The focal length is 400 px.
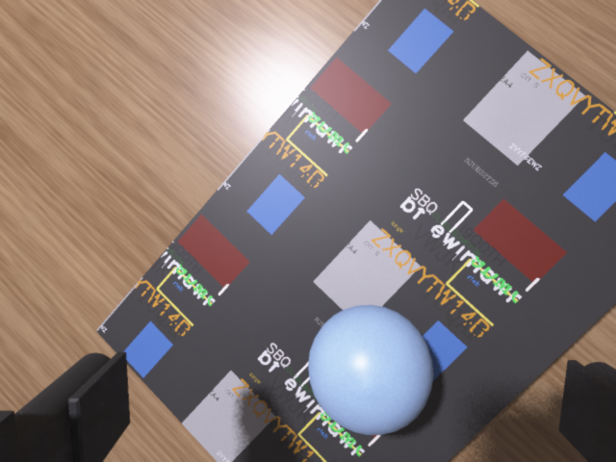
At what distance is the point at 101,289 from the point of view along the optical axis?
198 mm

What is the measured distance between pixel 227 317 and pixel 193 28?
13.7cm

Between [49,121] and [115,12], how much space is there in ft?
0.21

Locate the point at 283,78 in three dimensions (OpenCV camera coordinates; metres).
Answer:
(-0.011, -0.070, 0.182)

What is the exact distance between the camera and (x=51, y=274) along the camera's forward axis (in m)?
0.20

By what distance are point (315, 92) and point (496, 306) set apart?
0.11 meters

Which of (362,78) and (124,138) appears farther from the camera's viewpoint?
(124,138)

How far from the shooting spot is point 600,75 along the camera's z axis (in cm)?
16.0

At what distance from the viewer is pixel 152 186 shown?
0.634 ft

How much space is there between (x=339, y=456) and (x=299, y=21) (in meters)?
0.19

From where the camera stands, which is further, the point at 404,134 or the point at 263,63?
the point at 263,63

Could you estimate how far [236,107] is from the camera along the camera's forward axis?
0.19m

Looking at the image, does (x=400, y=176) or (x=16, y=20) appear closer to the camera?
(x=400, y=176)

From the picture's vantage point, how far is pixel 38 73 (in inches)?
8.04

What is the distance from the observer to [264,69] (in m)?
0.18

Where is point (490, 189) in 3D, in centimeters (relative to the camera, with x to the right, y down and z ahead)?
(7.0, -1.6, 15.3)

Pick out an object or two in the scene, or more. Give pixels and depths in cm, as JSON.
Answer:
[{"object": "book", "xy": [400, 218], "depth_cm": 15.8}, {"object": "ball", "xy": [371, 370], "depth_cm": 11.9}]

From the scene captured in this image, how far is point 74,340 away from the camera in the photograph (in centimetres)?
20.0
